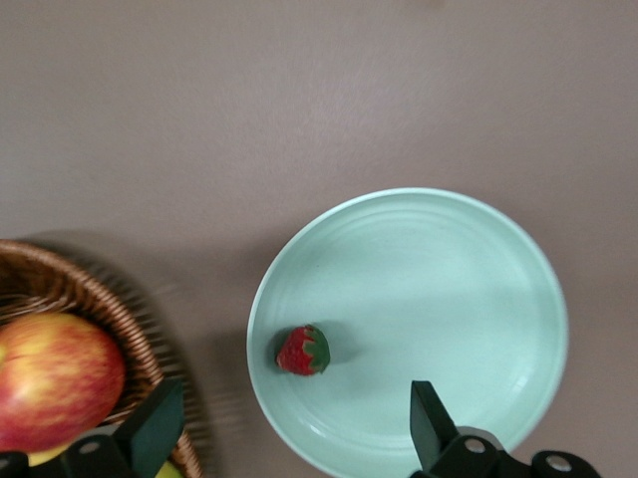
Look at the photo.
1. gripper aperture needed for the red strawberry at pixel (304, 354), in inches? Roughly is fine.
1 inch
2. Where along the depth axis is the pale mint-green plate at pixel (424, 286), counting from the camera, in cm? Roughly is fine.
26 centimetres
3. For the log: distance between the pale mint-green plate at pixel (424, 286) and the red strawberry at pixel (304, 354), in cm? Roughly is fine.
9 centimetres
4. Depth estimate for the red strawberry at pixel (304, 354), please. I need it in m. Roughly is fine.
0.23 metres
